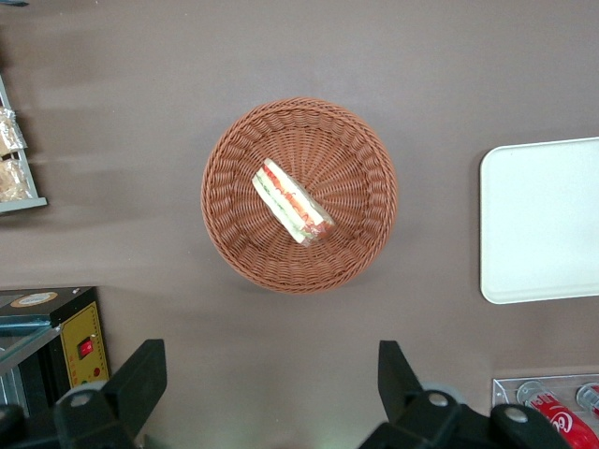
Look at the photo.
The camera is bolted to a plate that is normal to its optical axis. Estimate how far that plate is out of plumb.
80 degrees.
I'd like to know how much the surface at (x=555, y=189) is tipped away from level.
0 degrees.
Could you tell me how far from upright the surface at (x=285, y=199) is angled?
48 degrees.
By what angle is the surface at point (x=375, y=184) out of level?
61 degrees.
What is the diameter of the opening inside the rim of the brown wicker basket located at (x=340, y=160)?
274 millimetres.
